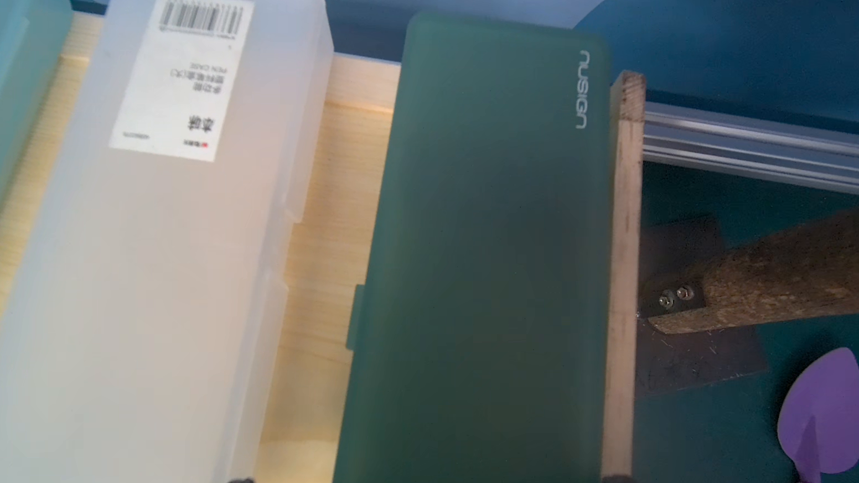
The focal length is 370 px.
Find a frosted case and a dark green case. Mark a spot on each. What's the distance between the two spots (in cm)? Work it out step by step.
Frosted case: at (130, 266), depth ≈ 11.5 cm
Dark green case: at (475, 325), depth ≈ 11.0 cm
Difference in the image plane ≈ 10.7 cm
Depth difference = 11.5 - 11.0 = 0.5 cm
Straight-line distance = sqrt(difference in the image plane^2 + depth difference^2) = sqrt(10.7^2 + 0.5^2) = 10.7 cm
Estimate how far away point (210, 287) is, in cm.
11.4
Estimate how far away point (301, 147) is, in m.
0.13
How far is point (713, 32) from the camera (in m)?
0.26
